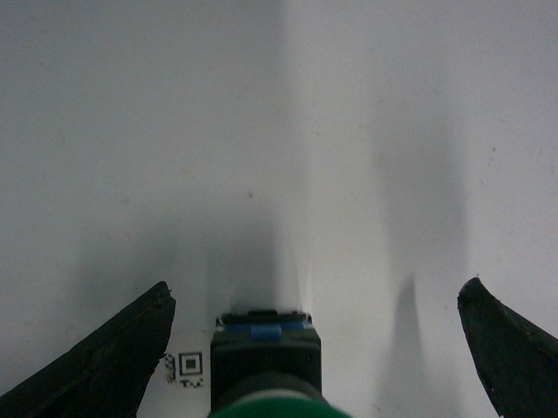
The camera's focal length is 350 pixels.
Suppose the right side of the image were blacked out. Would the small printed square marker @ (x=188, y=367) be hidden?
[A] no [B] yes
A
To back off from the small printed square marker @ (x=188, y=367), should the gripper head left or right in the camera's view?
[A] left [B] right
B
